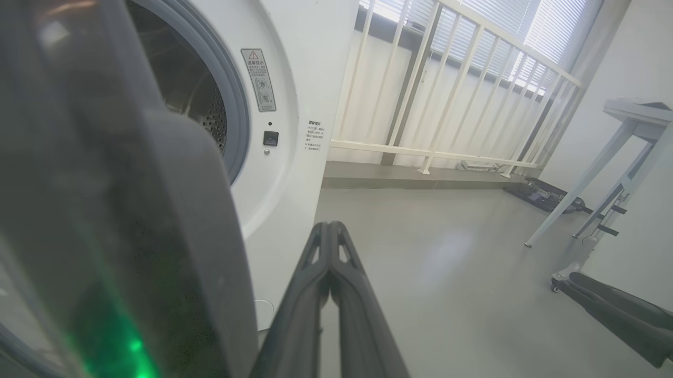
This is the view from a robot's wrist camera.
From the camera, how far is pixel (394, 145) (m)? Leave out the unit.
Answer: 1.58
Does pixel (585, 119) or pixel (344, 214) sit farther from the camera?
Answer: pixel (585, 119)
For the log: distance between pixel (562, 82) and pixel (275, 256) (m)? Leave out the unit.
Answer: 2.20
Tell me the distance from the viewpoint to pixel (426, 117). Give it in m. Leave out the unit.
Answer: 1.47
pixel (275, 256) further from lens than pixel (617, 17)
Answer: No
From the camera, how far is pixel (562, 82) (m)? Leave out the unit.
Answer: 1.68
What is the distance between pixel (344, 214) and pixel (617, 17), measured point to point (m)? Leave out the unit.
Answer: 2.25
